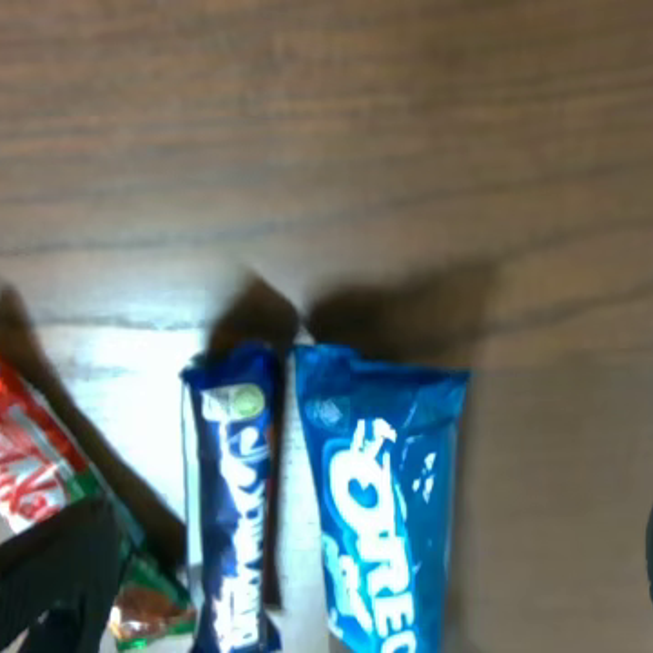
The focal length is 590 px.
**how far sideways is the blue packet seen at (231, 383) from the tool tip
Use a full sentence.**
The lateral shift required before the jaws line up with the blue packet seen at (231, 383) is 4.6 cm to the left.

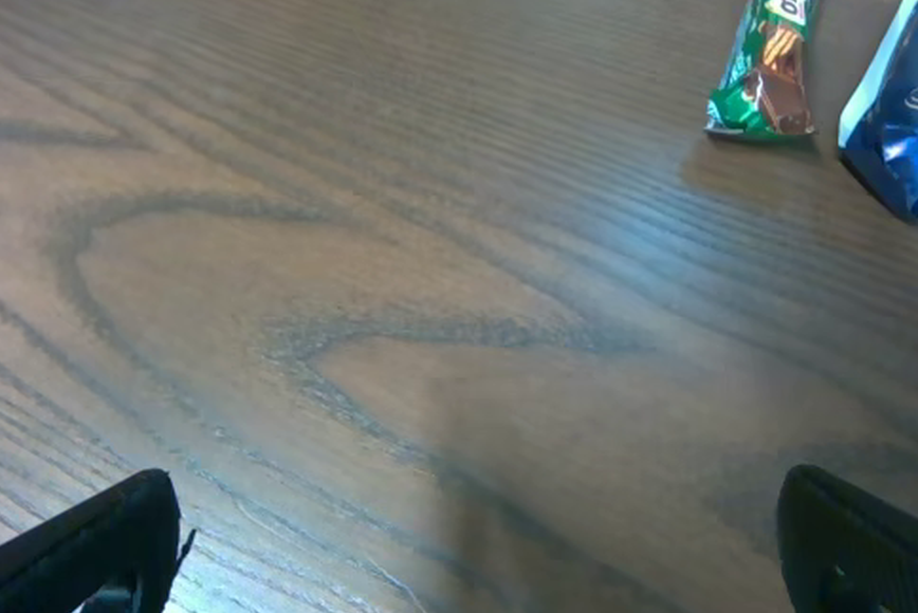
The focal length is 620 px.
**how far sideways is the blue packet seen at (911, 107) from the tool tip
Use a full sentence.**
The lateral shift required before the jaws line up with the blue packet seen at (911, 107) is 13.6 cm to the right.

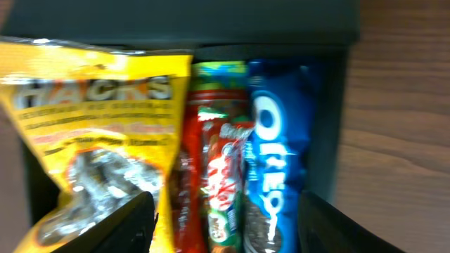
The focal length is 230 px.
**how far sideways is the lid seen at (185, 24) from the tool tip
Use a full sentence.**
The lateral shift required before the jaws line up with the lid seen at (185, 24) is 2.1 cm to the left.

